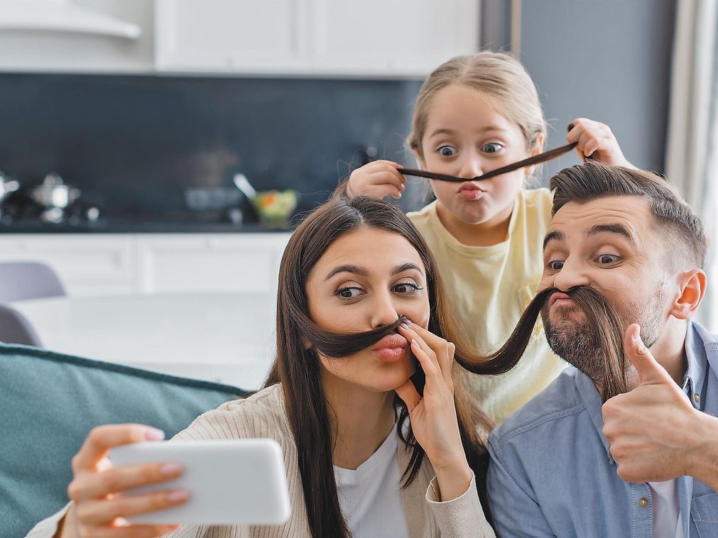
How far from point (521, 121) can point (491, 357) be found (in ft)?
1.90

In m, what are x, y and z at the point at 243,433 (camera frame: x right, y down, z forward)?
(-0.19, 0.27, 1.36)

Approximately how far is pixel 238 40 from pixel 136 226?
3.91 ft

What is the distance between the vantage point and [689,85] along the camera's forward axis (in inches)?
131

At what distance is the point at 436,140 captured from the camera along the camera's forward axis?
1779 mm

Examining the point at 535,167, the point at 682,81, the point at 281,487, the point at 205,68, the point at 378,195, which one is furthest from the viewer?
the point at 205,68

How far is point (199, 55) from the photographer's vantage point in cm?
469

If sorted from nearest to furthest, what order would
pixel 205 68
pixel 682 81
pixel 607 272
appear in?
pixel 607 272, pixel 682 81, pixel 205 68

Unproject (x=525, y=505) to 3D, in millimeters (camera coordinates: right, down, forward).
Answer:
(285, 406, 1409)

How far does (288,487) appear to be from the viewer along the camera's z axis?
53.1 inches

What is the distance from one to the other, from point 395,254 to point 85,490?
65 centimetres

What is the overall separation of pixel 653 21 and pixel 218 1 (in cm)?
239

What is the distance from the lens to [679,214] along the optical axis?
1456mm

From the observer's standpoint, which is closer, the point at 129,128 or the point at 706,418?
the point at 706,418

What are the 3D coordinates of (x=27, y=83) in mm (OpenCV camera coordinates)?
(-2042, -1144, 5152)

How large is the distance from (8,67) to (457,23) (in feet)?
8.79

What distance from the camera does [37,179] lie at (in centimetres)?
524

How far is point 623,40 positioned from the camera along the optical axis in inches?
134

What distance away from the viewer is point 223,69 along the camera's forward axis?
15.5ft

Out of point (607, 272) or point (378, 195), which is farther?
point (378, 195)

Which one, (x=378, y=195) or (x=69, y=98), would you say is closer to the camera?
(x=378, y=195)

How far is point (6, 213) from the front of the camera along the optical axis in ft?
16.2

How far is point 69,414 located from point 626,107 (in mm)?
2710
